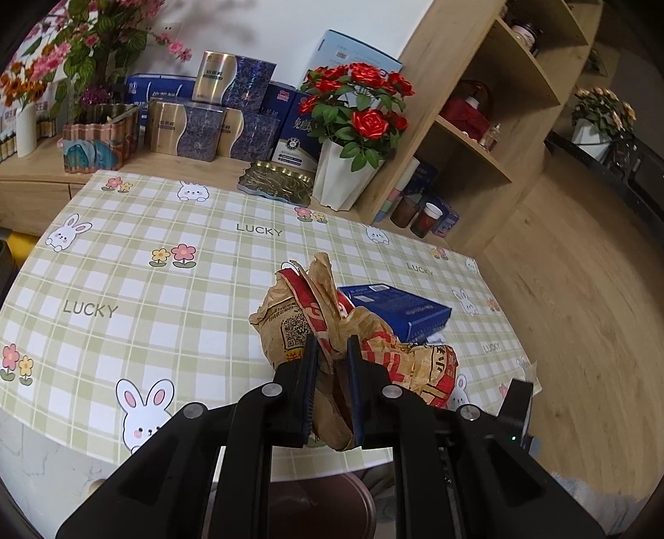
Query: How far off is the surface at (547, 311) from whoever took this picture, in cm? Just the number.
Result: 62.5
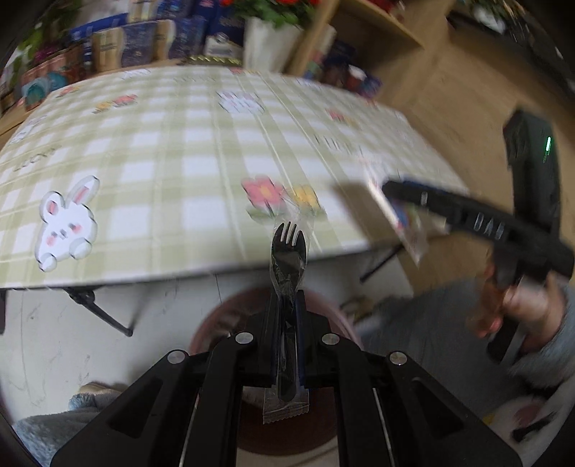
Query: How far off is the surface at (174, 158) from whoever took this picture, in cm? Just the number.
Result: 19.6
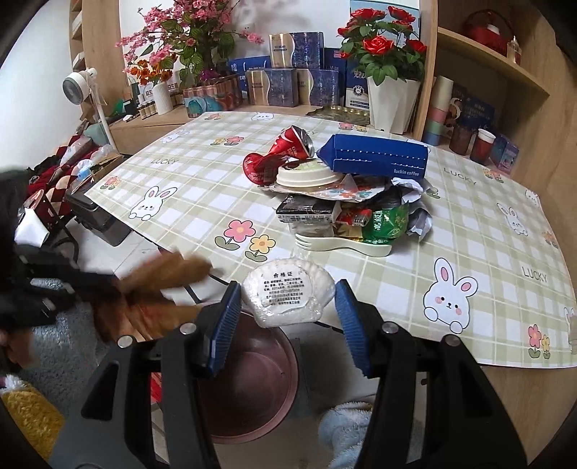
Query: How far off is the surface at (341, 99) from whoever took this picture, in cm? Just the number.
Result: 77.4
